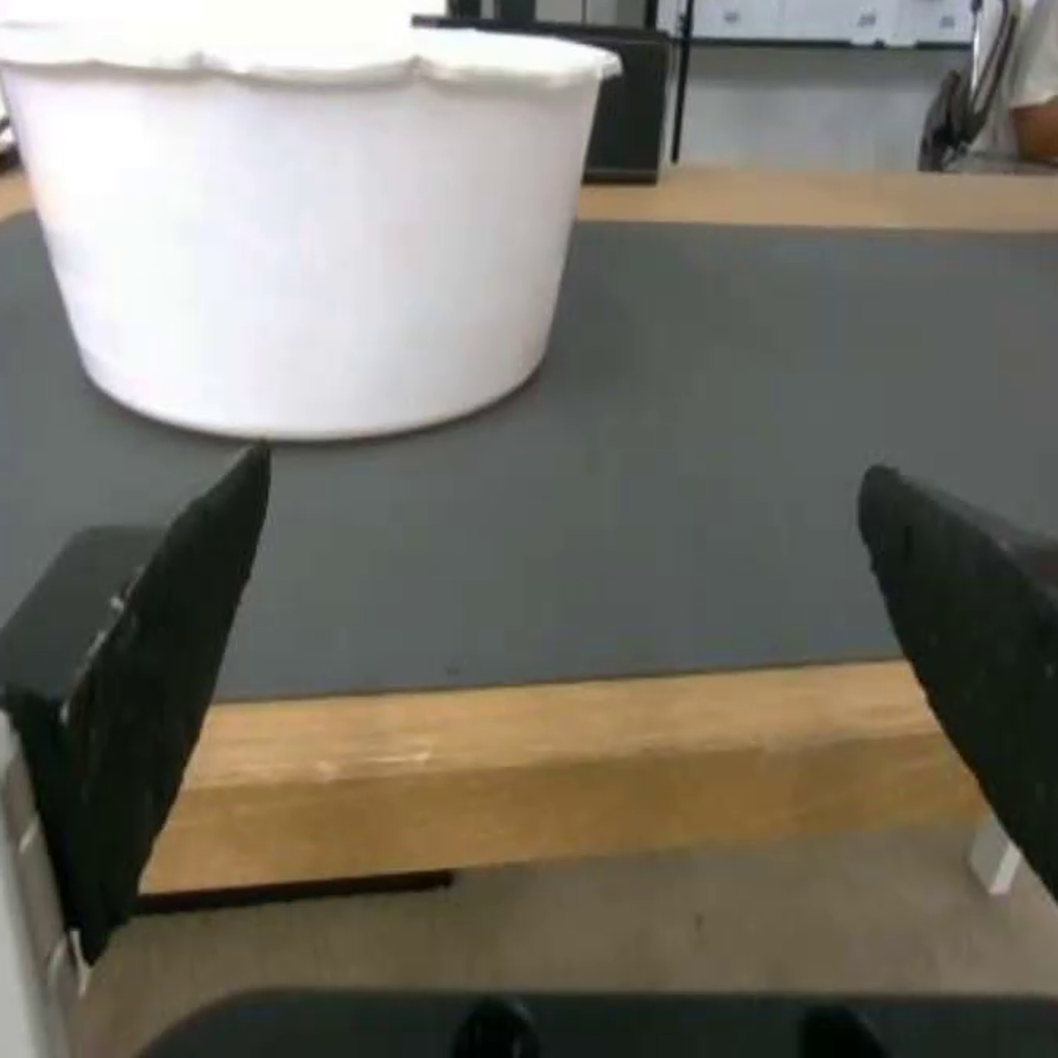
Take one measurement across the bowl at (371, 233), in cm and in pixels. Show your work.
Real size ≈ 18.4 cm
Edges: (42, 227), (569, 238)
Size in the image = √((569 - 42)² + (238 - 227)²) = 527 px
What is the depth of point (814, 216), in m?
0.603
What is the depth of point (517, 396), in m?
0.309
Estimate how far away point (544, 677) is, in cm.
18.3
